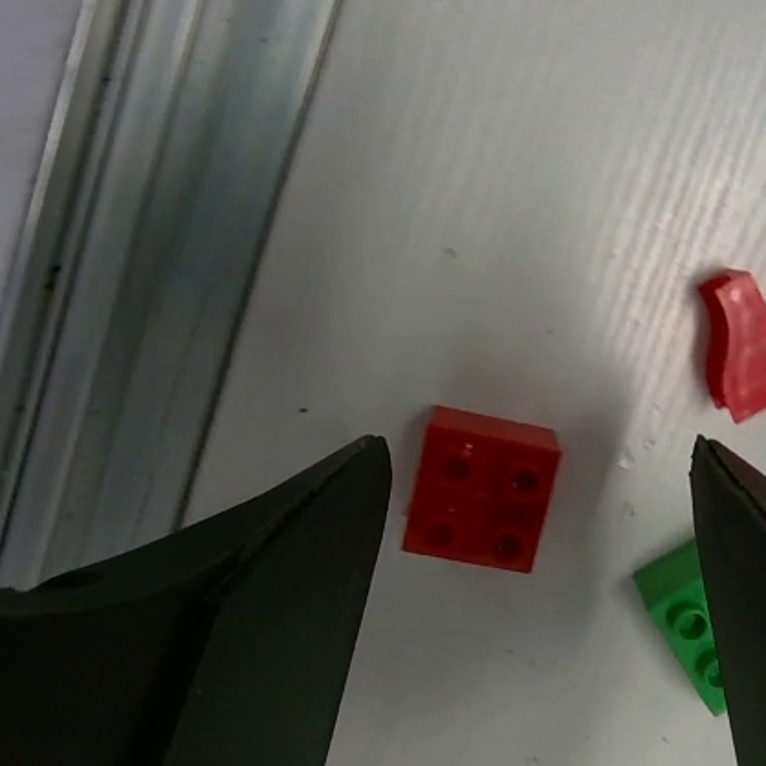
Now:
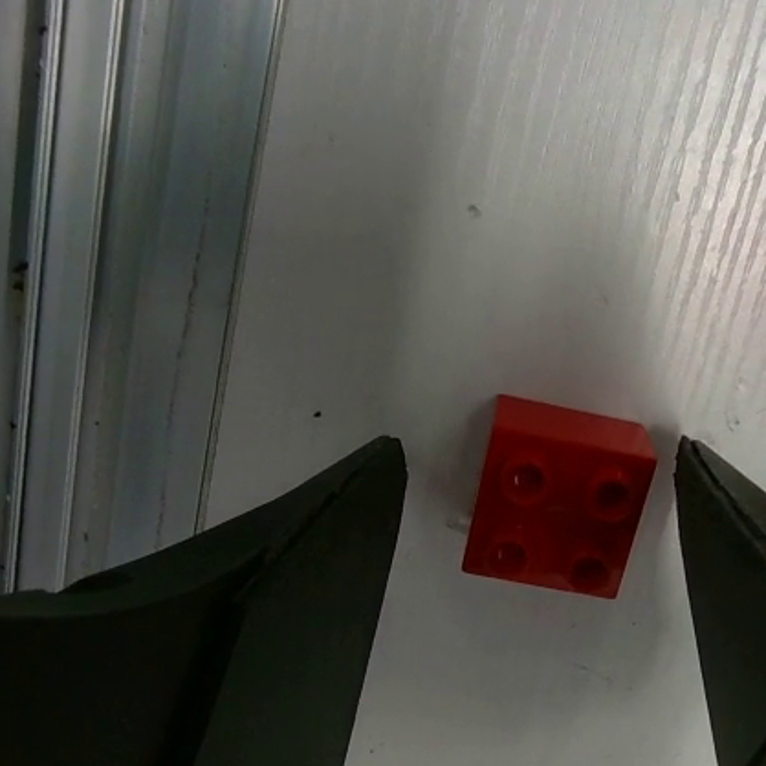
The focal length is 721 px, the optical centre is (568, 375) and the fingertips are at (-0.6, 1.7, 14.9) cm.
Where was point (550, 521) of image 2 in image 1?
[476, 504]
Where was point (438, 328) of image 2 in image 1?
[410, 346]
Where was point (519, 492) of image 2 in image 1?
[449, 479]
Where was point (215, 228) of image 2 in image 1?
[232, 250]
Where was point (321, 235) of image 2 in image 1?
[323, 263]
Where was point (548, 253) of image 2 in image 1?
[507, 292]
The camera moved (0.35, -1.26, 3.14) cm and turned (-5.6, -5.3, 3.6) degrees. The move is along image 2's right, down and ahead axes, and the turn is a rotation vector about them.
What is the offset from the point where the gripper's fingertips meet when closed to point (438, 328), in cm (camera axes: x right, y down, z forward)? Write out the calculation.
Match in image 1: (410, 346)
Lens distortion: small
With the camera's turn undone = (410, 346) rotated by (5.6, 5.3, -3.6) degrees = (474, 284)
Disparity in y = 284 − 328 = -44 px
Pixels from centre = 284 − 375 = -91 px
Depth = (focal length × move down − pixels from centre × move ahead) ÷ disparity = (721 × (-1.26) − (-91) × 3.14) ÷ (-44) = (-908.46 − (-285.74)) ÷ (-44) = -622.72 ÷ (-44) = 14.2 cm
Right of the camera = (x − centre x) × depth ÷ focal length = (438 − 568) × 14.2 ÷ 721 = -2.6 cm
Down from the camera = (y − centre y) × depth ÷ focal length = (328 − 375) × 14.2 ÷ 721 = -0.9 cm
From the fingertips = (right, down, depth) − fingertips = (-2.6, -0.9, 14.2) − (-0.6, 1.7, 14.9) = (-2.0, -2.6, -0.7) cm
Between the fingers? no
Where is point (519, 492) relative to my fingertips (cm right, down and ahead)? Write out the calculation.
Match in image 1: (449, 479)
Lens distortion: small
With the camera's turn undone = (449, 479) rotated by (5.6, 5.3, -3.6) degrees = (522, 412)
Disparity in y = 412 − 492 = -80 px
Pixels from centre = 412 − 375 = 37 px
Depth = (focal length × move down − pixels from centre × move ahead) ÷ disparity = (721 × (-1.26) − 37 × 3.14) ÷ (-80) = (-908.46 − 116.18) ÷ (-80) = -1024.64 ÷ (-80) = 12.8 cm
Right of the camera = (x − centre x) × depth ÷ focal length = (519 − 568) × 12.8 ÷ 721 = -0.9 cm
Down from the camera = (y − centre y) × depth ÷ focal length = (492 − 375) × 12.8 ÷ 721 = 2.1 cm
From the fingertips = (right, down, depth) − fingertips = (-0.9, 2.1, 12.8) − (-0.6, 1.7, 14.9) = (-0.3, 0.4, -2.1) cm
Between the fingers? maybe
